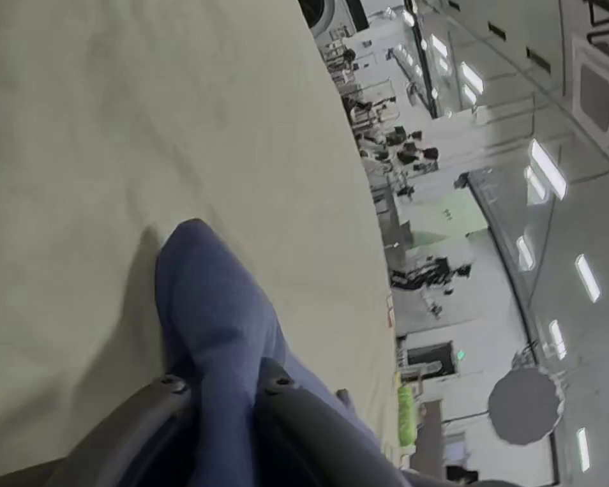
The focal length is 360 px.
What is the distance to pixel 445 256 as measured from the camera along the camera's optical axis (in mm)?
4967

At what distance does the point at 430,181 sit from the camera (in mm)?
7827

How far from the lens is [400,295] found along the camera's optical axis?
16.604 feet

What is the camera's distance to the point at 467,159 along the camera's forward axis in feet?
24.08

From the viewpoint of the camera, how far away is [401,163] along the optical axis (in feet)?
17.02

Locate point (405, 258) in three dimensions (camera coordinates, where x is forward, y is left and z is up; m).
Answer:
(5.452, -1.549, -0.250)

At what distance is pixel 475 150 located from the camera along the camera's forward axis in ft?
23.62

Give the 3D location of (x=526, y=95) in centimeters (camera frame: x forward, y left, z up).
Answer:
(671.7, -506.1, 302.6)

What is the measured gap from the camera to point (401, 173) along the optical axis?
207.64 inches

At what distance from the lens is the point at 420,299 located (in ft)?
16.32

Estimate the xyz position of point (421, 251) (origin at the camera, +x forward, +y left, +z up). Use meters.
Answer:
(5.471, -1.802, -0.151)

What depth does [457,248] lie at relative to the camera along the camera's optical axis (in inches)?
203.30
